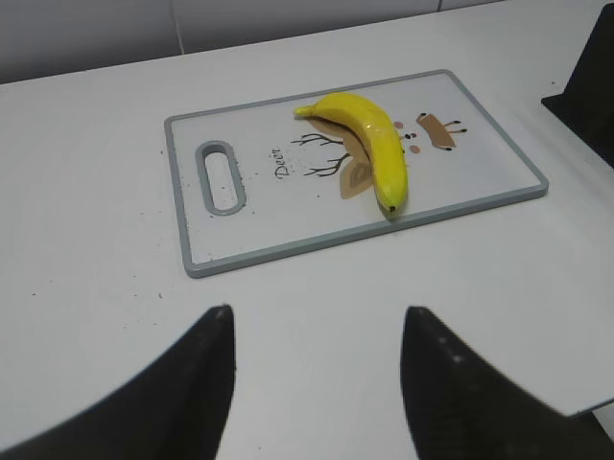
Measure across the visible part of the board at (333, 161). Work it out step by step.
Real span ~ 36.4 cm
Edge pixels: (174, 199), (497, 123)
Span in the image = sqrt((497 - 174)**2 + (199 - 123)**2) = 332 px
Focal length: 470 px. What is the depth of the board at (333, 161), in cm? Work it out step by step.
Depth = focal length * real span / span in the image = 470 * 36.4 / 332 = 51.5 cm
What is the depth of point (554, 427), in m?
0.069
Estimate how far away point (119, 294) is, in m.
0.401
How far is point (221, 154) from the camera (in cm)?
50.8
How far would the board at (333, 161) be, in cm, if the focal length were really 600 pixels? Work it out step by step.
Depth = focal length * real span / span in the image = 600 * 36.4 / 332 = 65.8 cm
